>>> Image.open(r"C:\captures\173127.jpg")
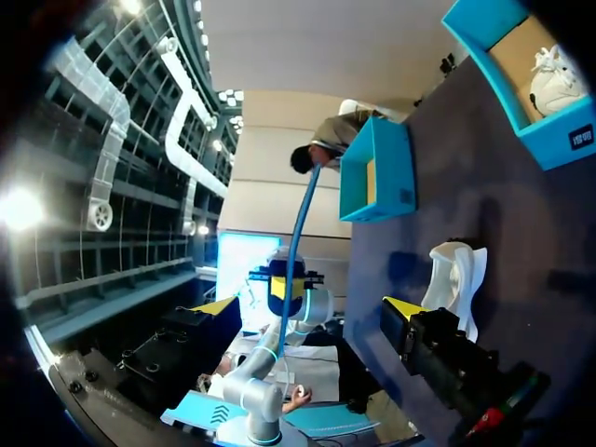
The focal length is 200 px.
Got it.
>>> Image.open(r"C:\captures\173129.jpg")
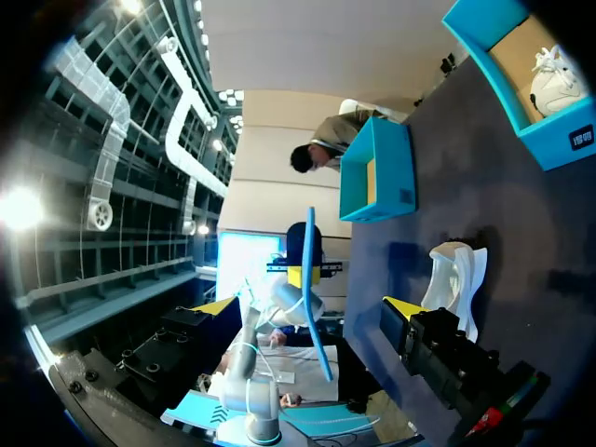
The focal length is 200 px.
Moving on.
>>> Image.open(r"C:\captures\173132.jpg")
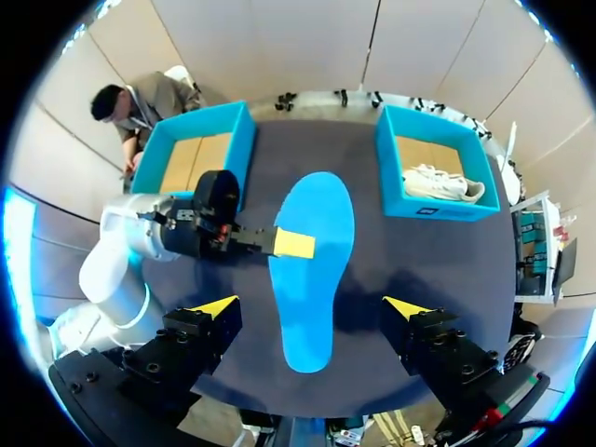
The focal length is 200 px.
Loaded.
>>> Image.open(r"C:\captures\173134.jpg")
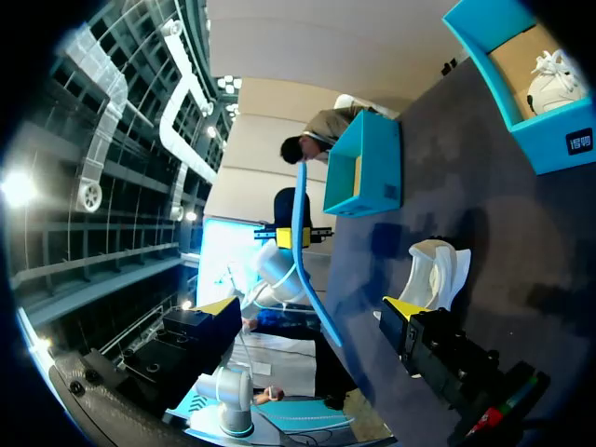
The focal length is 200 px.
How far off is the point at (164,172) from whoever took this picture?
425.7 centimetres
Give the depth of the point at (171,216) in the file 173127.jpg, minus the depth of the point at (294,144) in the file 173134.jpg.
358.3 centimetres
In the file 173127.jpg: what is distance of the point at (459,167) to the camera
34.3 centimetres
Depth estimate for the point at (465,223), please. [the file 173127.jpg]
32.9 centimetres
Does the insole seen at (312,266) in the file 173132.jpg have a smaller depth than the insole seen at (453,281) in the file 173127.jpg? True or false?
true
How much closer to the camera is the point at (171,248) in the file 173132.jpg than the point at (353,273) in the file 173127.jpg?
82.5 centimetres
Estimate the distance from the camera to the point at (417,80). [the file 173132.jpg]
122.9 centimetres
